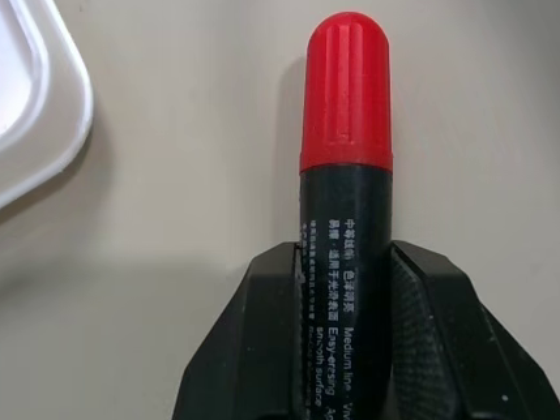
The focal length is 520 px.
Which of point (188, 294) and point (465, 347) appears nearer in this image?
point (465, 347)

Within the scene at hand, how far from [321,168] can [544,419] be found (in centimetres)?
5.4

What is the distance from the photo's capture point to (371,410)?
3.38 inches

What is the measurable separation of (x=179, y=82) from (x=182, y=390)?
2.96 inches

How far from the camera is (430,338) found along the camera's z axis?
0.067 metres

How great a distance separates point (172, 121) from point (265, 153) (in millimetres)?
23

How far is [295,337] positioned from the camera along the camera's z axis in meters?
0.068

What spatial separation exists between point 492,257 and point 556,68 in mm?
44

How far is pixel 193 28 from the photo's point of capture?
122 millimetres

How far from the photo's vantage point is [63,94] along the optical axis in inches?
4.36

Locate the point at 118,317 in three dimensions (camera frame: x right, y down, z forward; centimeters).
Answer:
(-3.4, 2.3, 11.0)

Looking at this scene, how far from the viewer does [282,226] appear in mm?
106

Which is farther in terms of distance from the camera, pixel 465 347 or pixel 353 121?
pixel 353 121

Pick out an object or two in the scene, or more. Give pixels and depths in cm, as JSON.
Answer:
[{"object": "red marker", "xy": [345, 105], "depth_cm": 9.6}]

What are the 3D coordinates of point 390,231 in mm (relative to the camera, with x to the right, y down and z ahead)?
(21, 4, 95)

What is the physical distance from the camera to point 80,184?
0.116 meters

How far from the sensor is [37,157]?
0.361 ft
